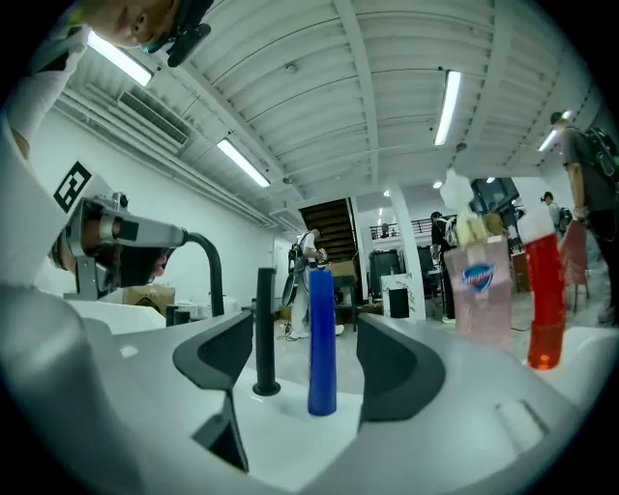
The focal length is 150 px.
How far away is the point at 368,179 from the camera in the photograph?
2.852 meters

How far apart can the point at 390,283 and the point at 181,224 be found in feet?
11.533

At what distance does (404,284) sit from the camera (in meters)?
1.783

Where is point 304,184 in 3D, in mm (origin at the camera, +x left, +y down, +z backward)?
(101, -1297, -3016)

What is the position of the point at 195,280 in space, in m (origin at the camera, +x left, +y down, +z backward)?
(2.044, 0.665, -2.218)

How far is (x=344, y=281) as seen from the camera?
7.067ft

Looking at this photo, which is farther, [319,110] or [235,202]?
[235,202]

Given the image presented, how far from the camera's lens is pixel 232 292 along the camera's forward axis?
2936mm

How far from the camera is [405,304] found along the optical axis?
1.714 metres

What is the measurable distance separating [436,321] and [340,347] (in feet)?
5.163

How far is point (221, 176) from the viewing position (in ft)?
8.374

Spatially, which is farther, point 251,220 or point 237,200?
point 251,220

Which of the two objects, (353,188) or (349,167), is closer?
(349,167)

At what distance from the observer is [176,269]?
1918 millimetres

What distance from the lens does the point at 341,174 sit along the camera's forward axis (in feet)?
9.021

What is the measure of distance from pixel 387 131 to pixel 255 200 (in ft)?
10.360

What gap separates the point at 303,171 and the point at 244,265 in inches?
100.25
